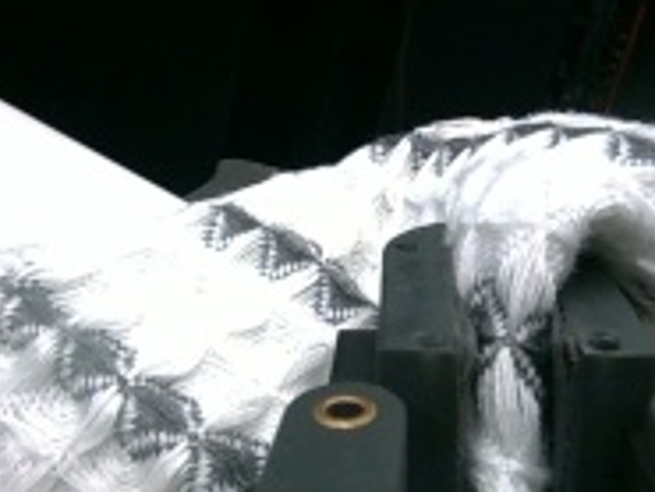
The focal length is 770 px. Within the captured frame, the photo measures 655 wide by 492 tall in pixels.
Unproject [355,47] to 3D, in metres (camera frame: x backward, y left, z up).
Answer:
(-1.817, -0.071, 0.468)

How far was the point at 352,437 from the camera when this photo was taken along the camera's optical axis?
68 millimetres

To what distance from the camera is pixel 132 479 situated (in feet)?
0.297

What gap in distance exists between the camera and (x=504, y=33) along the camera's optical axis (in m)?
1.801

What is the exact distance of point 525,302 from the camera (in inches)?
3.32

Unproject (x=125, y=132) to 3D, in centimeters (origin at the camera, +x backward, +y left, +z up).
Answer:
(-166.5, 41.7, 23.8)

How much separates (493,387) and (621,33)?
2.401 m

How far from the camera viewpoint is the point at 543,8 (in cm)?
174.9

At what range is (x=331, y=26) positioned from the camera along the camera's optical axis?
178.4 cm

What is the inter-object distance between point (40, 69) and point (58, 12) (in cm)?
10.7

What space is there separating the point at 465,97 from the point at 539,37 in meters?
0.232

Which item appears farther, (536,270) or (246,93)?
(246,93)

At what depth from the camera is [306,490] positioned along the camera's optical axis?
0.062 m

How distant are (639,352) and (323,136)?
184.5 cm

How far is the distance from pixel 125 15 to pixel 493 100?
2.863ft

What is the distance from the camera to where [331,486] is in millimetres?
62

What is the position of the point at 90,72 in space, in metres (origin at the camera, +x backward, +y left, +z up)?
(-1.533, 0.451, 0.334)

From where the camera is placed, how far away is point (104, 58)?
5.074ft

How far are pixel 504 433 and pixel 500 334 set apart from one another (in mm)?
11

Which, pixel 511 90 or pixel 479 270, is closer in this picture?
pixel 479 270
